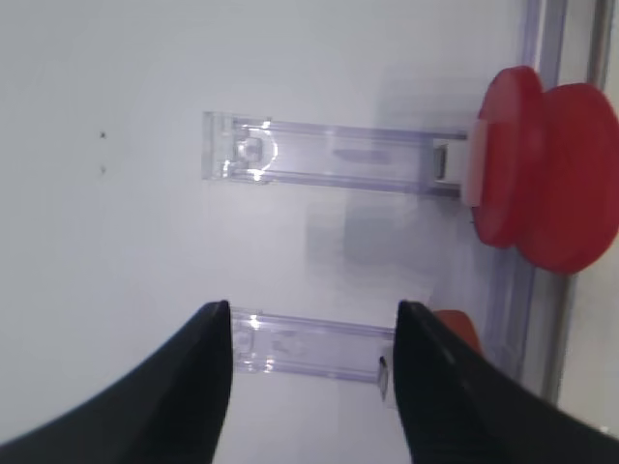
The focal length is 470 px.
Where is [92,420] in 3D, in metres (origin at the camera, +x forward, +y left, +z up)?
(0.067, 0.031, -0.030)

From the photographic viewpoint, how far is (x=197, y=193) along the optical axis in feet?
0.907

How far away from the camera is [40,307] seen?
0.970 ft

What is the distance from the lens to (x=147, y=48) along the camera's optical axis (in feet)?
0.880

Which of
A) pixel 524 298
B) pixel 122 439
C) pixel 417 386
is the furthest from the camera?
pixel 524 298

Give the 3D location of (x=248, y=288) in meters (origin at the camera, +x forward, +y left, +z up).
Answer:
(0.281, 0.037, -0.046)

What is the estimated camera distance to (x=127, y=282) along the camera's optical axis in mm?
288

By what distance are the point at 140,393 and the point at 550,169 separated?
17.5cm

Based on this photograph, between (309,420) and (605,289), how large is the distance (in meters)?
0.183

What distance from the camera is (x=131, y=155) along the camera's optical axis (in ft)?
0.910

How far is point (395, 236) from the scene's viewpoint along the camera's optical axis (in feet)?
0.880

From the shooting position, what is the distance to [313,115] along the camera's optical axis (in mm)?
264

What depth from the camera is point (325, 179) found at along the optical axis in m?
0.268

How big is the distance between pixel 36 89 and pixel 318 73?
0.541 ft

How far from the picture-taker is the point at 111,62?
0.271m

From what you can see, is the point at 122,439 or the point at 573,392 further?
the point at 573,392

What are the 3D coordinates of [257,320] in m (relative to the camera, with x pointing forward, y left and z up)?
(0.282, 0.032, -0.065)

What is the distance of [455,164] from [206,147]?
138mm

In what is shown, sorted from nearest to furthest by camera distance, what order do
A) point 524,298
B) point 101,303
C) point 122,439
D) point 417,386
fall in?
1. point 122,439
2. point 417,386
3. point 524,298
4. point 101,303

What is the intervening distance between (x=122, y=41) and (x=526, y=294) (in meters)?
0.266

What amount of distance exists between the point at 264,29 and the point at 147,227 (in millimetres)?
133

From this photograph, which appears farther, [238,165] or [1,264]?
[1,264]

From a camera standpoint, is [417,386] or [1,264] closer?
[417,386]
